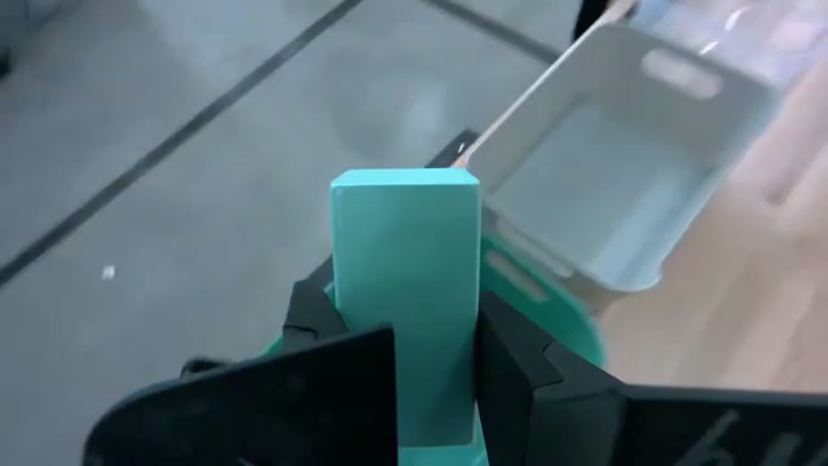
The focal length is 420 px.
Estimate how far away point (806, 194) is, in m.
0.326
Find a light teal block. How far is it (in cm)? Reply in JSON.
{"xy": [404, 211], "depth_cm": 8.0}
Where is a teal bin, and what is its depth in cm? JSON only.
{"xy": [536, 297], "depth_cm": 26.0}
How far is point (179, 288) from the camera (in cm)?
134.8
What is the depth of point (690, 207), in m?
0.315
